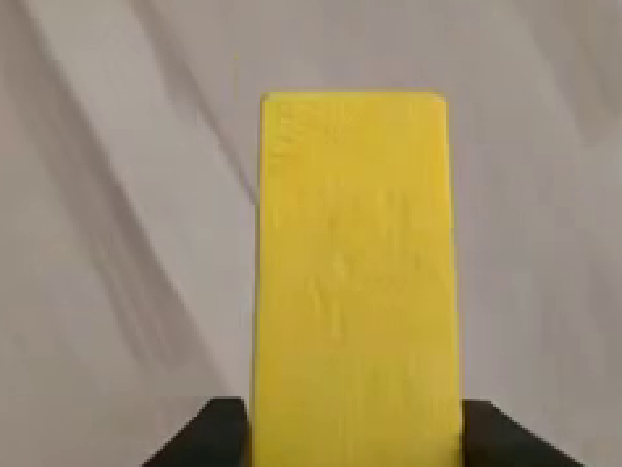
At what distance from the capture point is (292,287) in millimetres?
106

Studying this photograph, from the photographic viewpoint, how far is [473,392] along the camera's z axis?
0.356 metres

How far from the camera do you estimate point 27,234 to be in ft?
1.138

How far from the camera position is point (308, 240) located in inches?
4.29

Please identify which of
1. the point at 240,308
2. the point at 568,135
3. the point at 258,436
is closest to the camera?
the point at 258,436

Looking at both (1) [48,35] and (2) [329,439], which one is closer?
(2) [329,439]

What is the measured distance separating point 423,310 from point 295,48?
288 mm

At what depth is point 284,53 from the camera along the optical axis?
0.378m

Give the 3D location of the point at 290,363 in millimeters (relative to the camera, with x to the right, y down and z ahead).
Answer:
(-3, 16, 101)

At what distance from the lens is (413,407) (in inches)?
3.92

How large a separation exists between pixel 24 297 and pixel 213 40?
0.448 feet

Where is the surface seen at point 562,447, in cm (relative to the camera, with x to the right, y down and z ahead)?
(10.6, 9.0, 35.6)

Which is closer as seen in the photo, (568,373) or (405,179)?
(405,179)

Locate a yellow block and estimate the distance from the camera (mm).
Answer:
[355, 308], 105 mm

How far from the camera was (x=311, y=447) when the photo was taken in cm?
9.6

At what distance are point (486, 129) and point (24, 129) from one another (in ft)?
0.654

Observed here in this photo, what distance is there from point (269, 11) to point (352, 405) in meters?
0.306

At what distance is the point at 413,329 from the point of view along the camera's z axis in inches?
4.10
